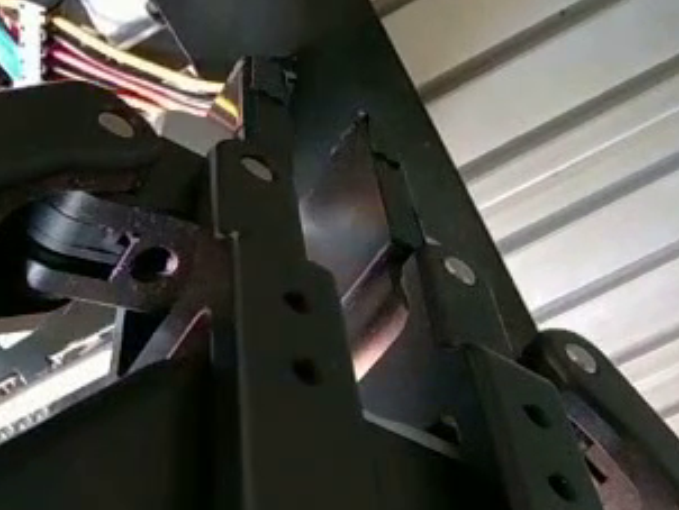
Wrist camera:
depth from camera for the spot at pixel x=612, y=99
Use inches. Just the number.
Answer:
14.7
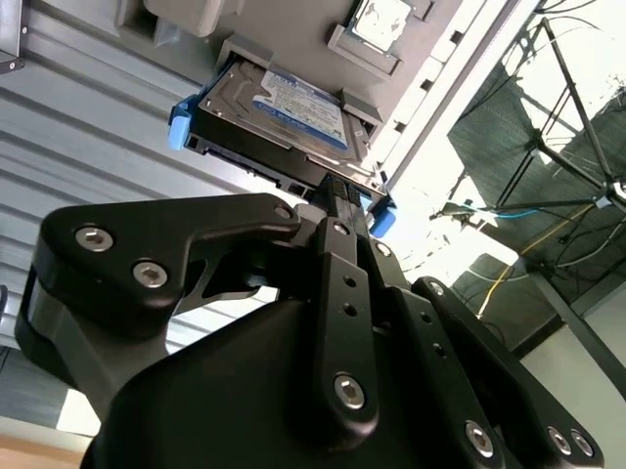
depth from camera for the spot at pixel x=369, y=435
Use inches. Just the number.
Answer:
2.6
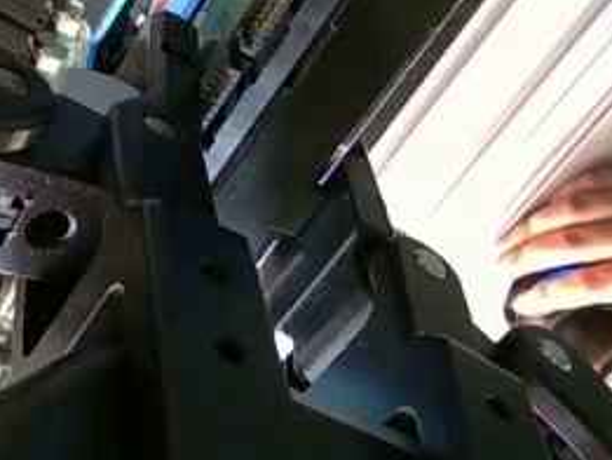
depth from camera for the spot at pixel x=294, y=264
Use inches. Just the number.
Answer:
5.9
